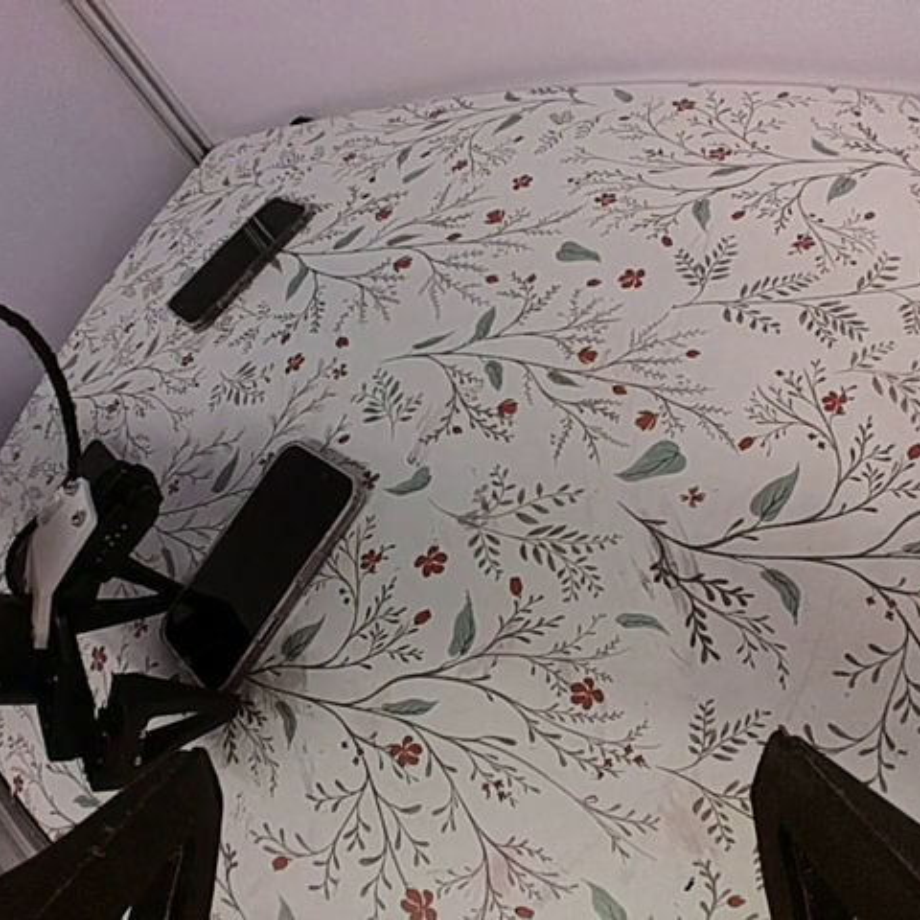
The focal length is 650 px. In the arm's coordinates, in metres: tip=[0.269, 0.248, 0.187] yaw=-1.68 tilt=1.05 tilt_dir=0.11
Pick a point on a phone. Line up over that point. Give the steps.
Phone: pixel (229, 614)
Going straight down, the gripper lands at: (641, 805)
Gap right in the image ≈ -0.216 m
Gap up in the image ≈ 0.109 m
Image right, in the arm's axes = (cos(yaw), sin(yaw)) = (cos(-1.68), sin(-1.68)) = (-0.109, -0.994)
Image up, in the arm's axes = (-sin(yaw), cos(yaw)) = (0.994, -0.109)
Move = gap right * image right + gap up * image up = -0.216 * (-0.109, -0.994) + 0.109 * (0.994, -0.109) = (0.132, 0.203) m
Target = tip + move = (0.269, 0.248) + (0.132, 0.203) = (0.401, 0.451) m
Length of the move = sqrt(0.132^2 + 0.203^2) = 0.242 m
Lined up before moving (within 0.02 m)? 0.242 >= 0.02, so no
